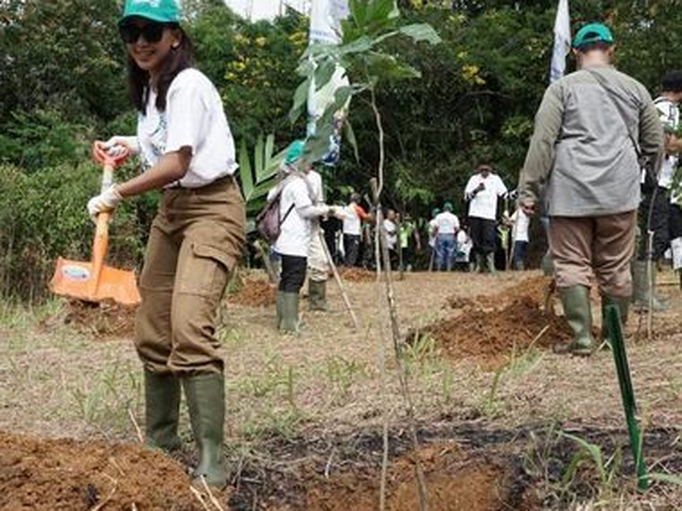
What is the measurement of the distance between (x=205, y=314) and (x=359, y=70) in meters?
0.93

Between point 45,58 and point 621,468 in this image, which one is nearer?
point 621,468

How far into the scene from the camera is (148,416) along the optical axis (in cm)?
340

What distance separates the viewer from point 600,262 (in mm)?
4907

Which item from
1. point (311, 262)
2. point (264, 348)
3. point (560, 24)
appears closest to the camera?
point (264, 348)

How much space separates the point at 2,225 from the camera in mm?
7845

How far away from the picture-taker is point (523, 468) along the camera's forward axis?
9.51 ft

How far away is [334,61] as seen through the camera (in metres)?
2.37

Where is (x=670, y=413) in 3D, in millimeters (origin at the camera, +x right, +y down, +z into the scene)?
(1105, 531, 3343)

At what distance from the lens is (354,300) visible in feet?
32.4

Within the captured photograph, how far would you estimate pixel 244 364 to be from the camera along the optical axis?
5.32 meters

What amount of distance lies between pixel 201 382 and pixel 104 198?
0.69m

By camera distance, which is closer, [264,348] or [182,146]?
[182,146]

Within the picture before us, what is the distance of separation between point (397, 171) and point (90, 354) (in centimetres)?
1467

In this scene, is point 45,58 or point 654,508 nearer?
point 654,508

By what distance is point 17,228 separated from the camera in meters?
8.11

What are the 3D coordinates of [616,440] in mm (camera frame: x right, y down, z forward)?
(846, 569, 3051)

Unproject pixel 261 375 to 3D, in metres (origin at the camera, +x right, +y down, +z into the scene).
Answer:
(-0.39, 0.59, 4.80)

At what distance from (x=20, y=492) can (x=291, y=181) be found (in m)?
5.03

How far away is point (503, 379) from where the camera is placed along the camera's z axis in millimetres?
4219

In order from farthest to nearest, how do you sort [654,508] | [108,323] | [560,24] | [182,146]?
[560,24]
[108,323]
[182,146]
[654,508]

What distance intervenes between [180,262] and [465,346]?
2.28 metres

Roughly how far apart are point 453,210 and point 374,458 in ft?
59.8
